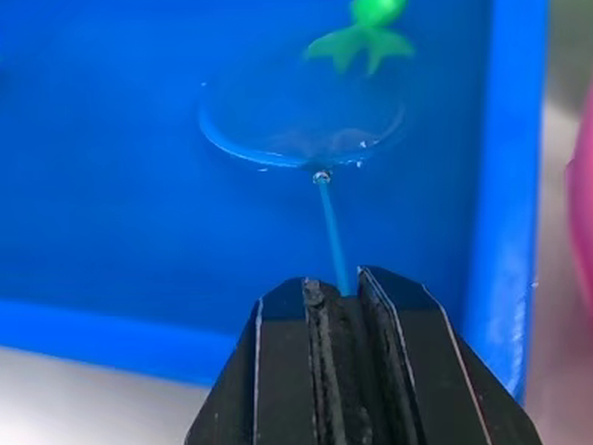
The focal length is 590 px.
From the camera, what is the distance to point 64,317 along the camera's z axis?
0.474 feet

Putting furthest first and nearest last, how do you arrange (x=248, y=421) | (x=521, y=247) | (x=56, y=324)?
(x=56, y=324) > (x=521, y=247) > (x=248, y=421)

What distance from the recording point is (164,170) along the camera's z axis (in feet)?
0.670

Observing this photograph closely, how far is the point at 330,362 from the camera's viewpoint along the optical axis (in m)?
0.067

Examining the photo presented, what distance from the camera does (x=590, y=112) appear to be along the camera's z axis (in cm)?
10.0

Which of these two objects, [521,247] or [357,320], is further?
[521,247]

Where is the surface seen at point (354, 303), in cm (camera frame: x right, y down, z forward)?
(0.8, 1.1, 7.9)

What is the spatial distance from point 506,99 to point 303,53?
9.3 centimetres

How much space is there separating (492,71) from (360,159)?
58 millimetres

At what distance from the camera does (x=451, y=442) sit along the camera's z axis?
0.058m

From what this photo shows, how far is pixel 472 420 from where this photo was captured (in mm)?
60

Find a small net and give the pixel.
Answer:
(301,124)

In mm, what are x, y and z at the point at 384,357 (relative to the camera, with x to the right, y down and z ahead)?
(10, 16, 68)

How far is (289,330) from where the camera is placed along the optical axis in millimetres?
68

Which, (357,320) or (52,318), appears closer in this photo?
(357,320)

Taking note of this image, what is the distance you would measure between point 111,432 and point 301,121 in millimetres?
115

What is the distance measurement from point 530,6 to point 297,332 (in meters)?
0.094

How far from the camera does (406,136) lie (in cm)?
17.2
